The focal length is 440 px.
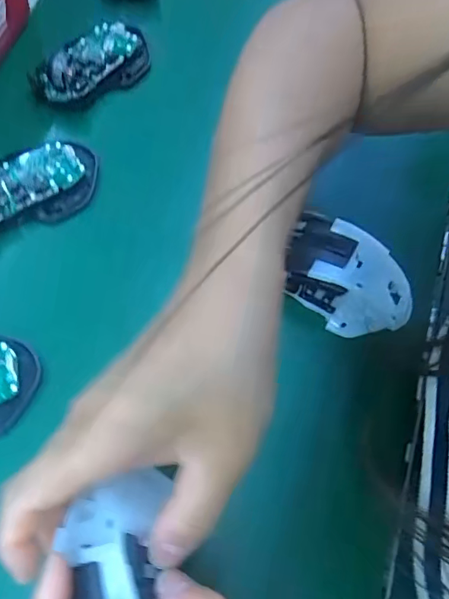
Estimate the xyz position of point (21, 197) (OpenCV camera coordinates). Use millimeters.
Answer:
(-156, -68, 344)

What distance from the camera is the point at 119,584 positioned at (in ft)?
0.448

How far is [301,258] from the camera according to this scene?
32.4 centimetres

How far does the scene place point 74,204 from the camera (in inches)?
14.20

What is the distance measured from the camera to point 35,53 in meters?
0.513

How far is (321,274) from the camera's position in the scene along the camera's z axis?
318 millimetres

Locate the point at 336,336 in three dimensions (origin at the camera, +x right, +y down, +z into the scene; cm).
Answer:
(7.5, 3.5, 33.6)

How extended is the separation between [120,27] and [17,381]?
347mm

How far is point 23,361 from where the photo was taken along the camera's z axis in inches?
10.86

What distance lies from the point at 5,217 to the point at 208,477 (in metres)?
0.273

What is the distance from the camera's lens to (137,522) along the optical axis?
0.158m

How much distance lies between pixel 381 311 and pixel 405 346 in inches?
1.30

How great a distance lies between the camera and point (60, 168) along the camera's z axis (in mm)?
371

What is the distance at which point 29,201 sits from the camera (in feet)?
1.137

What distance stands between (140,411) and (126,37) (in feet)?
1.351

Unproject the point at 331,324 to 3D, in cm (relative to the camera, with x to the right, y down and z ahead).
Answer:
(7.1, 2.7, 33.6)

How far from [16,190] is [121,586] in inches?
12.00
